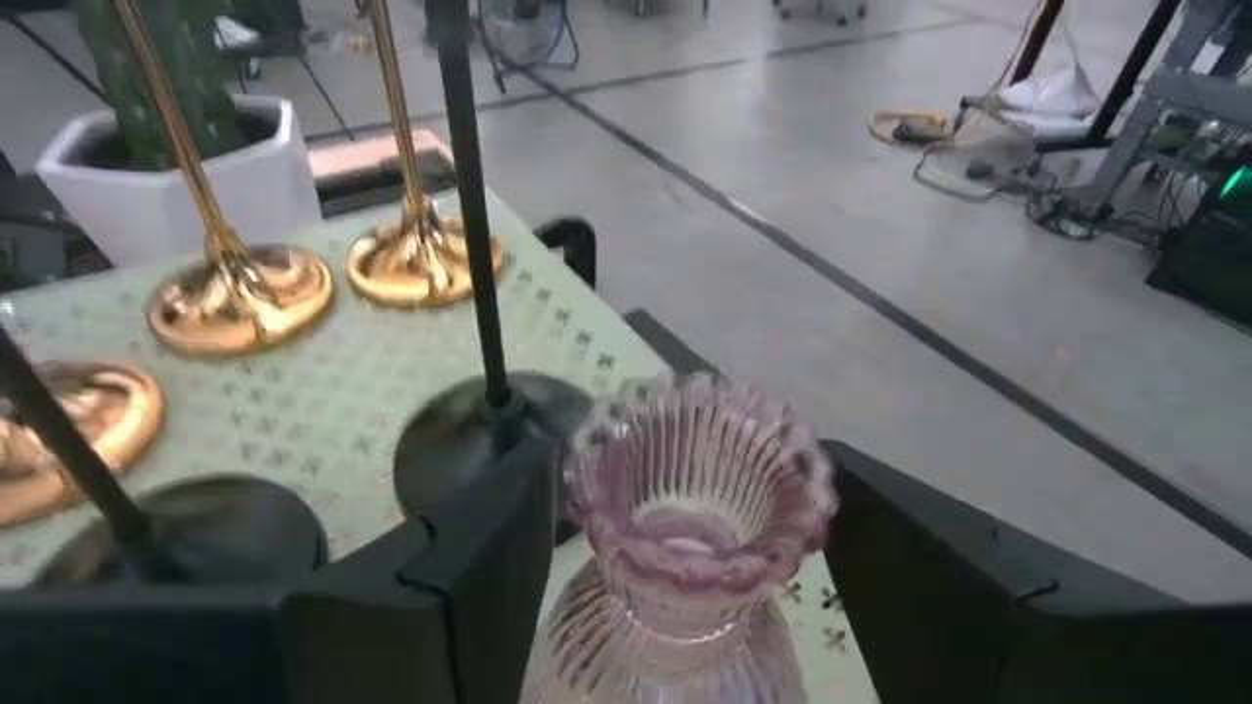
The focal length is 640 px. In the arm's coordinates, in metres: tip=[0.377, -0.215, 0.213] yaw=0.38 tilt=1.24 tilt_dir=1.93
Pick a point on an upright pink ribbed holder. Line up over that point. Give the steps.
Upright pink ribbed holder: at (689, 519)
Where the gripper would land: (691, 467)
Error right in the picture ~ 0.000 m
Error up in the picture ~ -0.012 m
Picture right, in the arm's axes = (cos(yaw), sin(yaw)) = (cos(0.38), sin(0.38)) = (0.929, 0.371)
Picture up, in the arm's axes = (-sin(yaw), cos(yaw)) = (-0.371, 0.929)
Move = error right * picture right + error up * picture up = 0.000 * (0.929, 0.371) + (-0.012) * (-0.371, 0.929) = (0.004, -0.011) m
Target = tip + move = (0.377, -0.215) + (0.004, -0.011) = (0.381, -0.226) m
Length of the move = sqrt(0.004**2 + (-0.011)**2) = 0.012 m
Lined up to begin with (within 0.02 m)? 0.012 < 0.02, so yes
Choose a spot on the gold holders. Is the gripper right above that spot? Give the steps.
Gold holders: at (247, 294)
Where the gripper would land: (691, 467)
Error right in the picture ~ -0.150 m
Error up in the picture ~ 0.125 m
Picture right, in the arm's axes = (cos(yaw), sin(yaw)) = (cos(0.38), sin(0.38)) = (0.929, 0.371)
Picture up, in the arm's axes = (-sin(yaw), cos(yaw)) = (-0.371, 0.929)
Move = error right * picture right + error up * picture up = -0.150 * (0.929, 0.371) + 0.125 * (-0.371, 0.929) = (-0.186, 0.060) m
Target = tip + move = (0.377, -0.215) + (-0.186, 0.060) = (0.191, -0.155) m
Length of the move = sqrt((-0.186)**2 + 0.060**2) = 0.195 m
Lined up (within 0.02 m)? 0.195 >= 0.02, so no
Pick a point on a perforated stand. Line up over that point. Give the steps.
Perforated stand: at (313, 423)
Where the gripper would land: (691, 467)
Error right in the picture ~ -0.110 m
Error up in the picture ~ 0.074 m
Picture right, in the arm's axes = (cos(yaw), sin(yaw)) = (cos(0.38), sin(0.38)) = (0.929, 0.371)
Picture up, in the arm's axes = (-sin(yaw), cos(yaw)) = (-0.371, 0.929)
Move = error right * picture right + error up * picture up = -0.110 * (0.929, 0.371) + 0.074 * (-0.371, 0.929) = (-0.130, 0.028) m
Target = tip + move = (0.377, -0.215) + (-0.130, 0.028) = (0.247, -0.187) m
Length of the move = sqrt((-0.130)**2 + 0.028**2) = 0.133 m
Lined up to begin with (within 0.02 m)? 0.133 >= 0.02, so no
